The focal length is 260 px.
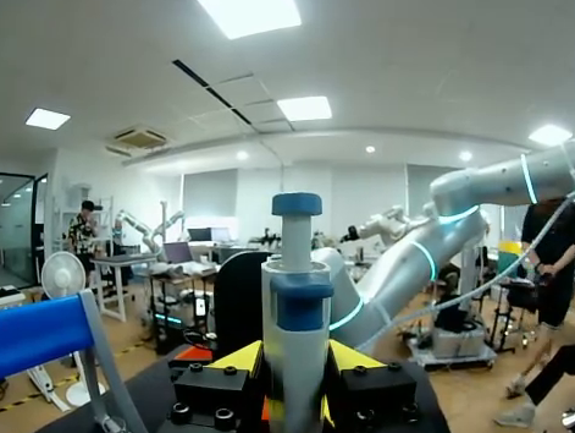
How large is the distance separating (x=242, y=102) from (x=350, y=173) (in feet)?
9.784

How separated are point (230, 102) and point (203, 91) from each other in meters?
0.416

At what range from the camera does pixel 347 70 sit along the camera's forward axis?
2.173 metres

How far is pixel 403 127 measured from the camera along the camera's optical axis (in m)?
3.426

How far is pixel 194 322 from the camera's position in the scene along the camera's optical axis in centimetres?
248.2

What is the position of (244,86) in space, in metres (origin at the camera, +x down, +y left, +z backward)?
(-1.410, 0.457, -2.519)

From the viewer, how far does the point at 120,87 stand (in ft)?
6.848

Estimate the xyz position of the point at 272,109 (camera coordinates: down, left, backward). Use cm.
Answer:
(-137.4, 18.9, -312.4)

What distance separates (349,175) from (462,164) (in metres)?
2.424

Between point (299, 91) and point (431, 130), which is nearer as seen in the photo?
point (299, 91)

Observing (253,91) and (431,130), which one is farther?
(431,130)

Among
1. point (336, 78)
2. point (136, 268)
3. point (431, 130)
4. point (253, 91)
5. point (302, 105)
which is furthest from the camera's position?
point (136, 268)

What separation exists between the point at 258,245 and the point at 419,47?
13.009ft

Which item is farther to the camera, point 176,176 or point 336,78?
point 176,176

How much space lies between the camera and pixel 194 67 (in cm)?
205.7

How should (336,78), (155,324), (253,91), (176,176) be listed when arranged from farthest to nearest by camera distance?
(176,176)
(253,91)
(336,78)
(155,324)

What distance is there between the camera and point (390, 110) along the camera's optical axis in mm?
2951

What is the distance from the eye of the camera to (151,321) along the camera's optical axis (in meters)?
2.490

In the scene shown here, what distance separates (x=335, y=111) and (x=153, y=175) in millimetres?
4538

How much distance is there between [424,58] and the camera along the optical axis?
1.746m

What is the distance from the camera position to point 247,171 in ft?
18.748

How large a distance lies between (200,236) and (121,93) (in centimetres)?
403.8

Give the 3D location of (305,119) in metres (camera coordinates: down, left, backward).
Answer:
(-1.329, -0.242, -3.359)
